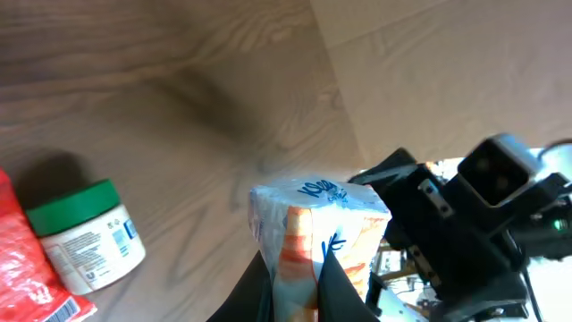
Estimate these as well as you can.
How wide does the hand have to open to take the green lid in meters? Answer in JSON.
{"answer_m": 0.025}

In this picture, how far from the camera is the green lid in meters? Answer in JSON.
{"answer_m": 0.237}

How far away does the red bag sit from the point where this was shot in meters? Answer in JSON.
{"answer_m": 0.227}

